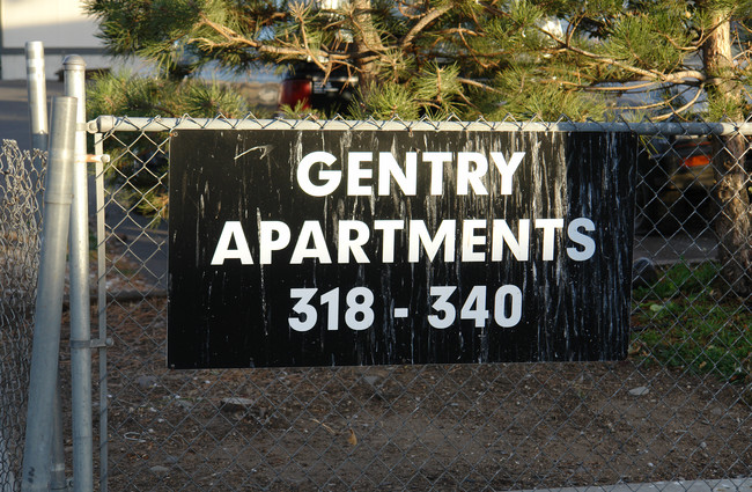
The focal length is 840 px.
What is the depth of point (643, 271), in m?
6.66
